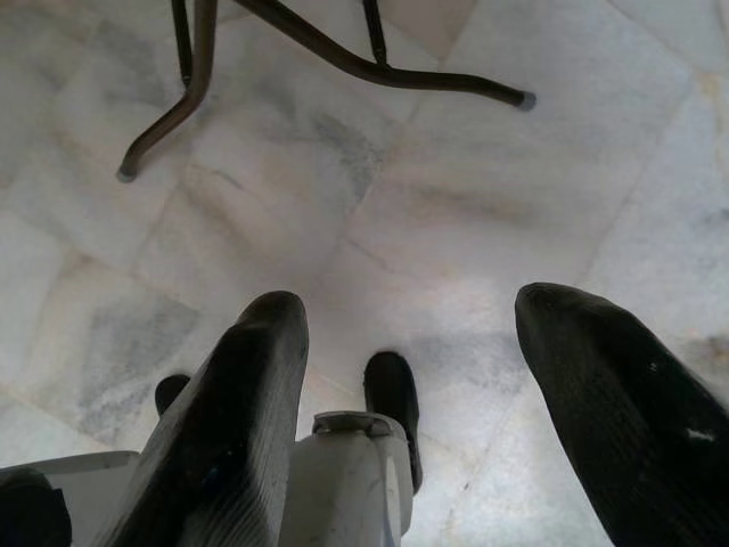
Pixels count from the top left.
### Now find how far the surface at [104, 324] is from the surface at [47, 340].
10.3 centimeters.

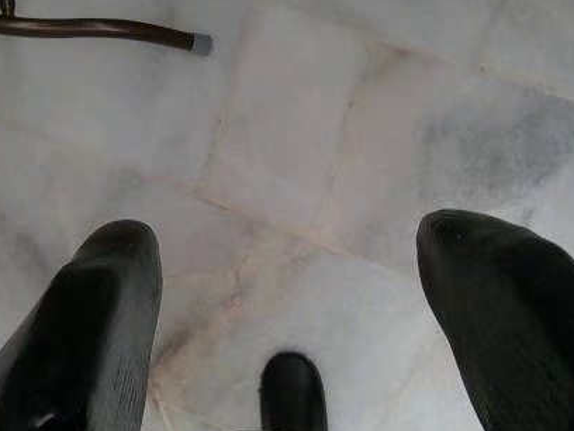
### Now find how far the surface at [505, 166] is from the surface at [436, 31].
18.0 centimeters.

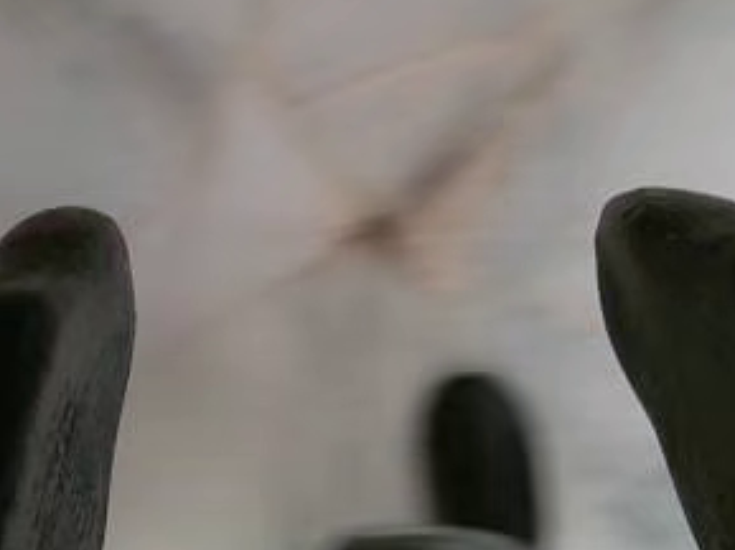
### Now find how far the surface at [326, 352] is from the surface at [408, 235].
9.1 centimeters.

